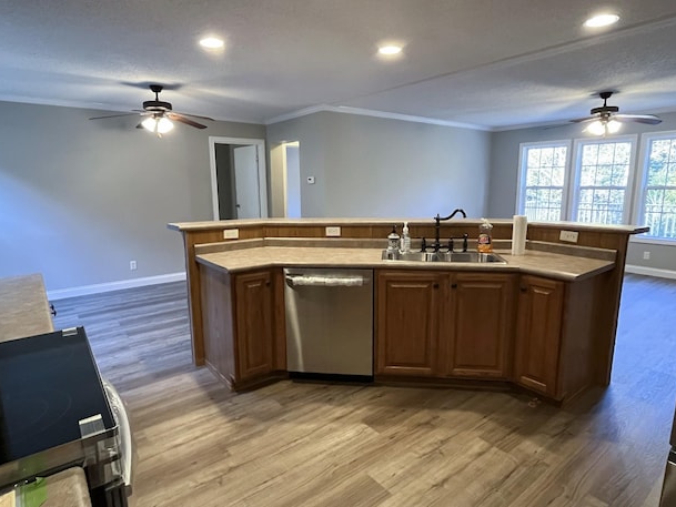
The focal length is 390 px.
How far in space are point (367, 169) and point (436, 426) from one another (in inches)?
171

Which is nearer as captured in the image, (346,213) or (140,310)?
(140,310)

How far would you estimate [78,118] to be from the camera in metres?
4.89

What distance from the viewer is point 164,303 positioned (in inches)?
189

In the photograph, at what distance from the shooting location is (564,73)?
3883mm

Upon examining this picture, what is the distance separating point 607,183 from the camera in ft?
21.7

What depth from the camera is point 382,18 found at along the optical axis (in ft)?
8.18

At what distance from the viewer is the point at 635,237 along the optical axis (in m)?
6.27

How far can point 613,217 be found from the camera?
21.7ft

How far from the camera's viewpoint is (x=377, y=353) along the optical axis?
9.04ft

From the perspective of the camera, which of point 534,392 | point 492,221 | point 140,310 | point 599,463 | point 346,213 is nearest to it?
point 599,463

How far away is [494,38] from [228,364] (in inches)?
120

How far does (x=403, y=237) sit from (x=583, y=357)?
4.81 ft

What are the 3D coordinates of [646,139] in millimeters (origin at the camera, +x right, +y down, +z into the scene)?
(4754, -1763, 6087)

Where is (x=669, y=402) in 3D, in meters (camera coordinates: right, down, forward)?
(2.17, 0.97, 2.58)

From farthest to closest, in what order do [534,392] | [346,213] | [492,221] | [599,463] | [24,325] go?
[346,213] > [492,221] > [534,392] > [599,463] > [24,325]

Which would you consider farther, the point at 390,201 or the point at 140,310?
the point at 390,201

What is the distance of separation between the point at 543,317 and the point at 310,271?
151 centimetres

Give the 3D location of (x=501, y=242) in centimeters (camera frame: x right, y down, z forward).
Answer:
(131, -9, 315)

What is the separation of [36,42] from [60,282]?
3.24 metres

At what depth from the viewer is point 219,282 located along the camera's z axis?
8.99 ft

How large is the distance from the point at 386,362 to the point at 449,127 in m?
5.62

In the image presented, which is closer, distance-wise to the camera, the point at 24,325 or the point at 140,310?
the point at 24,325
